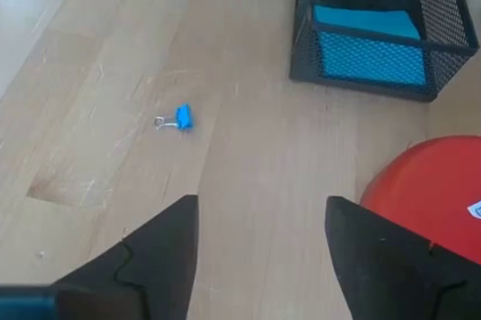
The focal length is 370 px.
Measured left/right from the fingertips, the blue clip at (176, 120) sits 4 centimeters to the left.
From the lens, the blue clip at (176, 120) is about 25 centimeters away.
